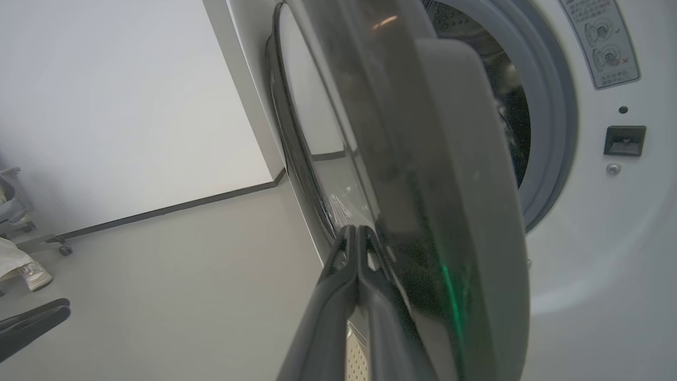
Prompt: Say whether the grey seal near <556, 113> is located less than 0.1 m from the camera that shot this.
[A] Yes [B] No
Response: B

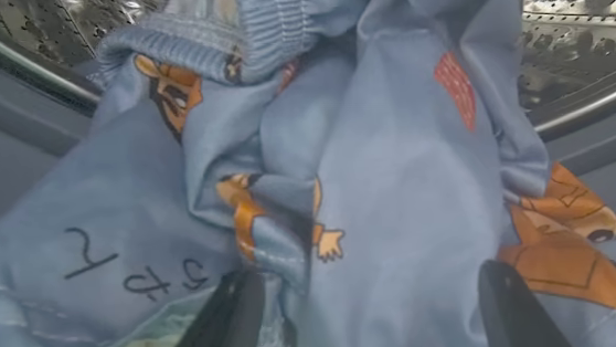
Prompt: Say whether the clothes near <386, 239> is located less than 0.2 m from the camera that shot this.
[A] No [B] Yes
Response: B

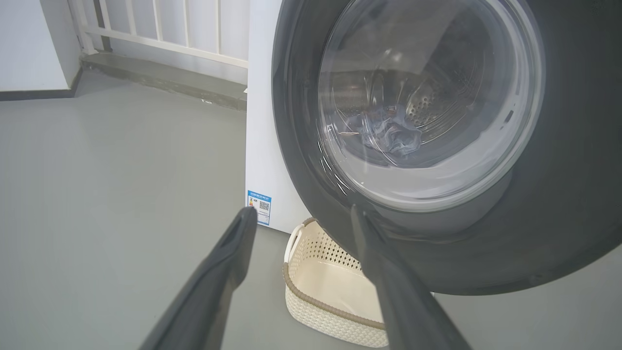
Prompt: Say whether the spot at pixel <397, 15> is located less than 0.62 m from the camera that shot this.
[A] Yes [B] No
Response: A

